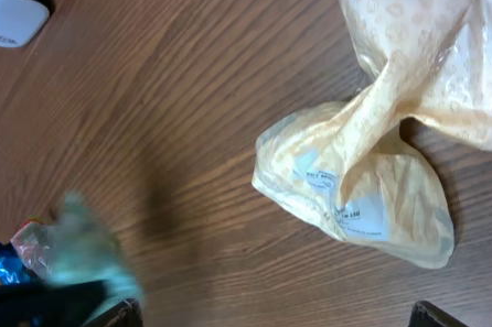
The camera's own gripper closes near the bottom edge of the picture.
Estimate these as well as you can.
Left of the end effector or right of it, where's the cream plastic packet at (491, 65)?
right
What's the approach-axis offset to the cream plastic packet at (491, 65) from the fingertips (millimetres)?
93
